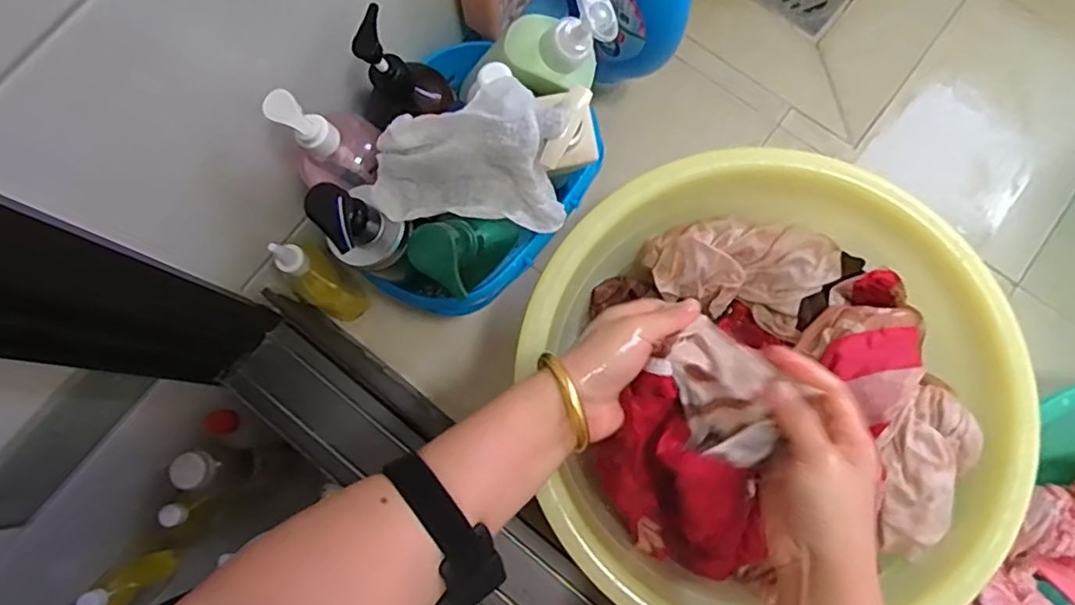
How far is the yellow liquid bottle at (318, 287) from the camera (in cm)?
58.4
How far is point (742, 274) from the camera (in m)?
0.530
